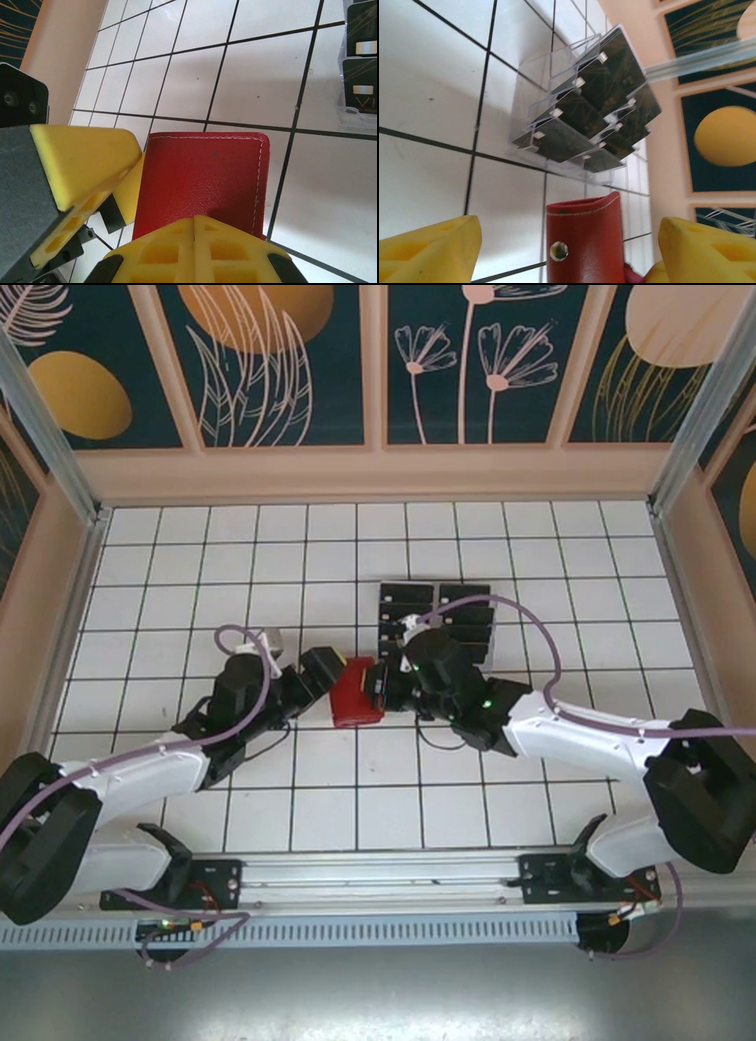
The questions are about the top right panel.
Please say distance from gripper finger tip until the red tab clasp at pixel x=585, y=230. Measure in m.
0.019 meters

